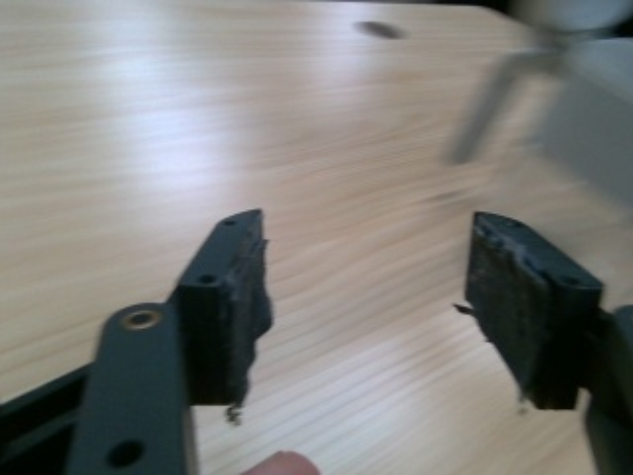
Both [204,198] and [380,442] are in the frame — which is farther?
[204,198]

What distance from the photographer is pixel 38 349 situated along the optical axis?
5.78 inches

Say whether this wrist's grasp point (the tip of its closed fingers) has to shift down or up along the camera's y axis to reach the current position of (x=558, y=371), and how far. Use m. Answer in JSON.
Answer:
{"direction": "down", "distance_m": 0.022}

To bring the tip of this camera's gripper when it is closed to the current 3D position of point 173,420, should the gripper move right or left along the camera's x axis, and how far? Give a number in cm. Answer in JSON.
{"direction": "left", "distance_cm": 2.9}

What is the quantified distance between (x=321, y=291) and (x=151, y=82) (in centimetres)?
19.5

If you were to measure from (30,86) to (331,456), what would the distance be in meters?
0.263

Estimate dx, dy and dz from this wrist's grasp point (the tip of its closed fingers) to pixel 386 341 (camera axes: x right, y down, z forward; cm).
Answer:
(1.6, 4.0, 6.2)

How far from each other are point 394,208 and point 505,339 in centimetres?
15.5

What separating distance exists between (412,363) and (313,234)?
0.252 ft

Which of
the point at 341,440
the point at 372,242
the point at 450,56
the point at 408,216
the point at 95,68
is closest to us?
the point at 341,440

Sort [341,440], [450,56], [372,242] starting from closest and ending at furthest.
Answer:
1. [341,440]
2. [372,242]
3. [450,56]

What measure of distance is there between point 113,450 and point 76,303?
132mm

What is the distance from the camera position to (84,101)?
9.96 inches

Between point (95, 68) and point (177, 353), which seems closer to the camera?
point (177, 353)

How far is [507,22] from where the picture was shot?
1.928ft

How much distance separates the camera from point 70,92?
10.15 inches

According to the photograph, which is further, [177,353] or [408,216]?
[408,216]

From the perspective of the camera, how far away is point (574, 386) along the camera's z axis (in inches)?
2.96

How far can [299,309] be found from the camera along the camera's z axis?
17.6 cm

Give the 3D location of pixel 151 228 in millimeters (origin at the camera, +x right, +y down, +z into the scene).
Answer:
(-74, -4, 195)

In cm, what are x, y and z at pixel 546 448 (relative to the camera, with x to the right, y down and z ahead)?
(8.3, 7.6, 15.2)

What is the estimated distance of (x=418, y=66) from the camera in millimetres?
399

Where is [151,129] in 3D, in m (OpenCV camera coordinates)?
(-0.095, -0.062, 0.248)

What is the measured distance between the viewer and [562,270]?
74 millimetres

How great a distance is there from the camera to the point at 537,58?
7.90 inches

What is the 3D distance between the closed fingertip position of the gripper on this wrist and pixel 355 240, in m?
0.101

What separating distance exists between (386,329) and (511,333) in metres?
0.096
